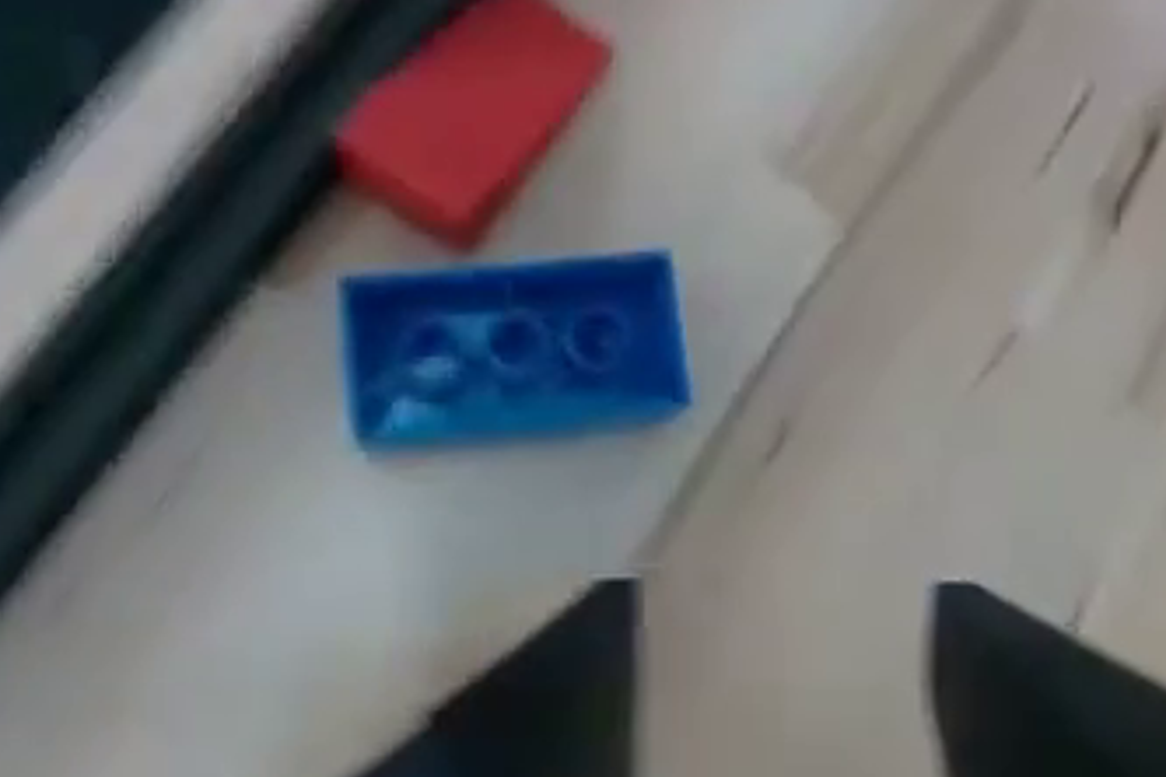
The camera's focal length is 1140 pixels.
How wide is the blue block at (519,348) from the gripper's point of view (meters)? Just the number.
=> 0.033
